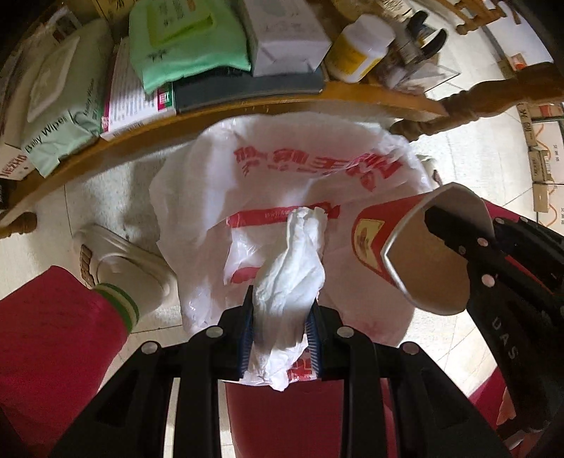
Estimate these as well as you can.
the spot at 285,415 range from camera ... 0.200m
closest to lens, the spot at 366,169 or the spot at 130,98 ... the spot at 130,98
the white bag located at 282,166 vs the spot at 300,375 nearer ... the spot at 300,375
